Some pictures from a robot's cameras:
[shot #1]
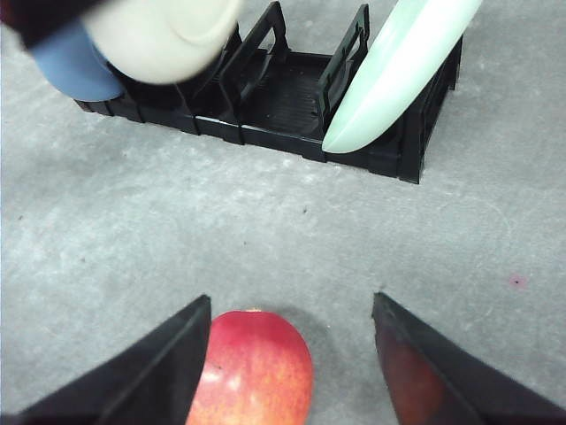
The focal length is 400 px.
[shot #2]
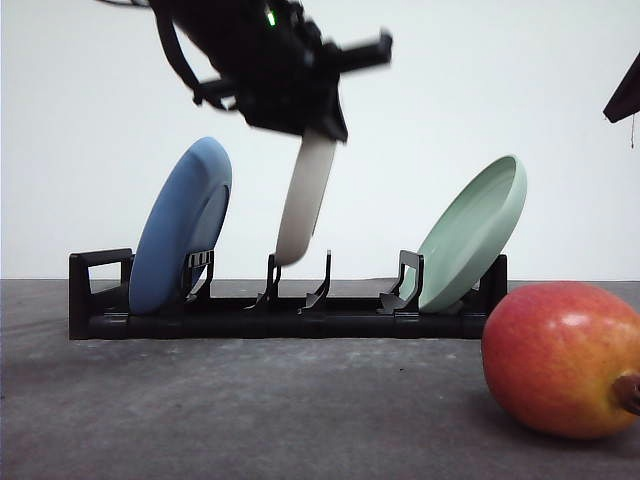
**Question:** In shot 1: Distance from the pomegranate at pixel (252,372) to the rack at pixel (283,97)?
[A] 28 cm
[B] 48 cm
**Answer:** [A]

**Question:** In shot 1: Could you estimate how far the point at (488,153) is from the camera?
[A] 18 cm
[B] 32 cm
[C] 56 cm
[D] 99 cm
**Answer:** [B]

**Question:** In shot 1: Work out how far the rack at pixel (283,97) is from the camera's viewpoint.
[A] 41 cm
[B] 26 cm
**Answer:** [A]

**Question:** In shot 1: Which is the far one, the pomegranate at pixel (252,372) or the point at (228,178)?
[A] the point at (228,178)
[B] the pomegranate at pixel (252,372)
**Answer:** [A]

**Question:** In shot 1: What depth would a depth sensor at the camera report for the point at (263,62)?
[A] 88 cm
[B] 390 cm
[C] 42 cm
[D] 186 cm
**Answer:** [C]

